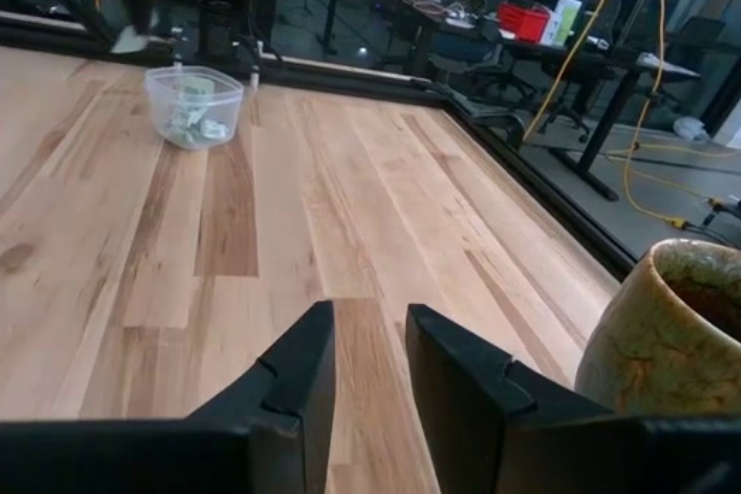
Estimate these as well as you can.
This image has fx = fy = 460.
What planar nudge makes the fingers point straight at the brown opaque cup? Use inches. Shift 4.9 inches right and 1.7 inches down.
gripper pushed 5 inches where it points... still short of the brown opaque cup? No
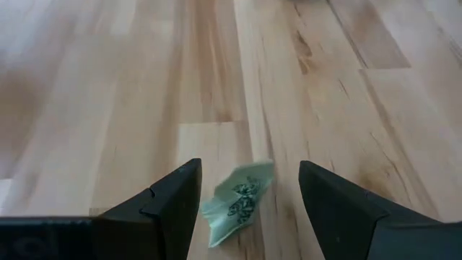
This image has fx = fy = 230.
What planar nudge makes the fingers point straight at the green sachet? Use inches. Shift 0.5 inches left and 0.9 inches down.
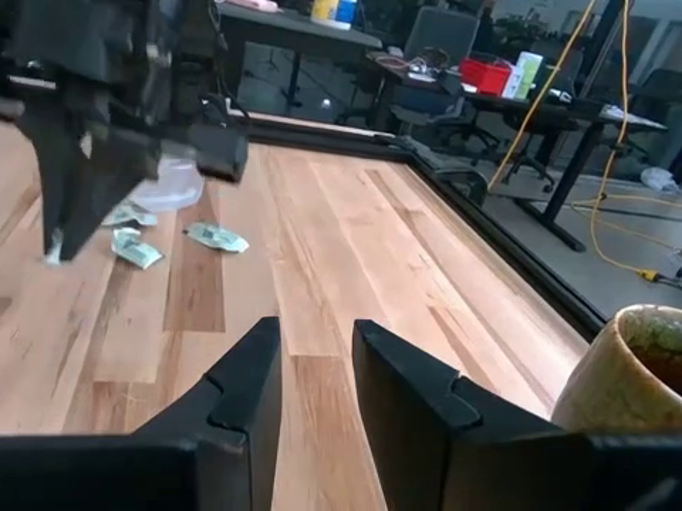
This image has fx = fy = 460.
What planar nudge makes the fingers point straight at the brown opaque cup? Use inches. Shift 5.2 inches right and 2.2 inches down.
